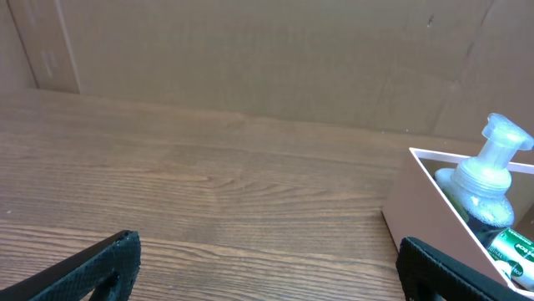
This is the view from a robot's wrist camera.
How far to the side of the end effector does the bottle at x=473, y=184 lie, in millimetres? Right 190 mm.
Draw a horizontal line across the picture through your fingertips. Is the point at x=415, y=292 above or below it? Below.
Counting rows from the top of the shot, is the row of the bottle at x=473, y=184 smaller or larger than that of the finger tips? Smaller.
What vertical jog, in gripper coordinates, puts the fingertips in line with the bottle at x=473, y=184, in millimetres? Down 63 mm.
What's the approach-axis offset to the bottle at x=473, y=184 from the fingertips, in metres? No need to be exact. 0.14 m.
